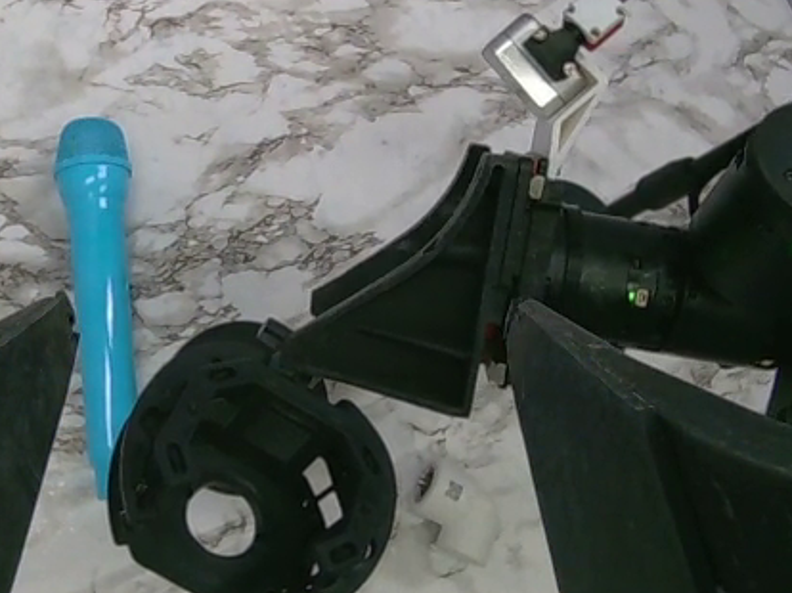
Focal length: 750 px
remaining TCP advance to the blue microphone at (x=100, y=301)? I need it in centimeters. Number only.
17.2
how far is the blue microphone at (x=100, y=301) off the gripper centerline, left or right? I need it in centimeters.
12.6 to the left
